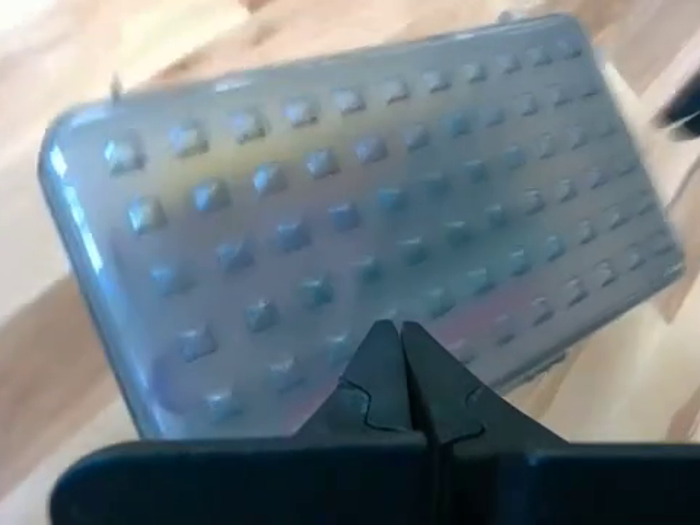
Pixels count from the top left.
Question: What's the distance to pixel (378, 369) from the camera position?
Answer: 7.9 cm

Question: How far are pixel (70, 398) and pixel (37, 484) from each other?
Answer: 2.7 cm

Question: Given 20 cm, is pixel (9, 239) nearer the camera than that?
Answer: yes

